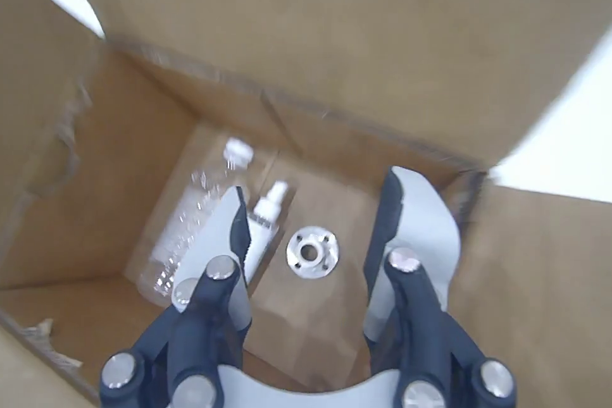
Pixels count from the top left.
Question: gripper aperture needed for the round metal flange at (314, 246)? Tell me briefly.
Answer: The round metal flange at (314, 246) is approximately 5.6 centimeters in width.

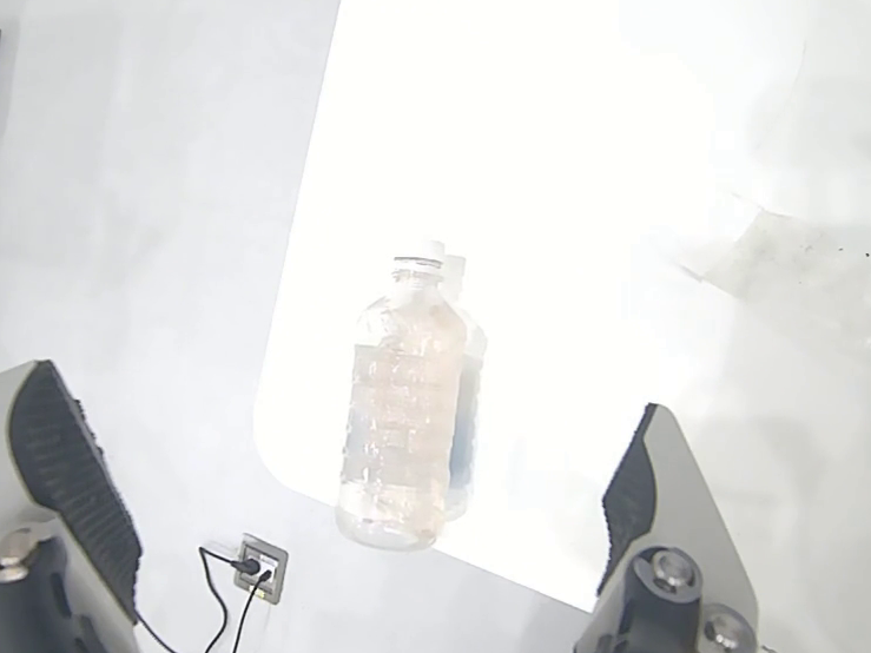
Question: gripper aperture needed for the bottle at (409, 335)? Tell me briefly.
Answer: The bottle at (409, 335) is approximately 6.3 centimeters in width.

